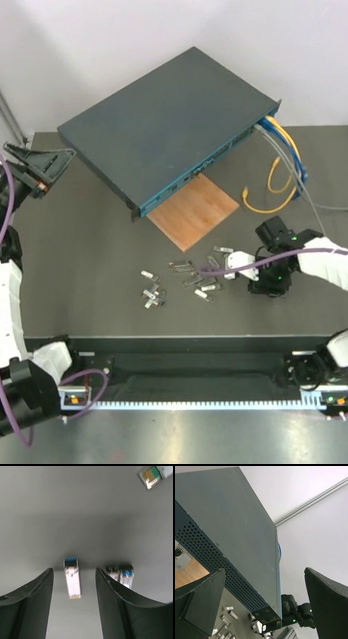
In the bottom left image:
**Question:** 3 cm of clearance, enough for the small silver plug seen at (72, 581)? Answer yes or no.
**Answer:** Yes

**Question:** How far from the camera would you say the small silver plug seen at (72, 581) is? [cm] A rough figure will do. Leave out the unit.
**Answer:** 16

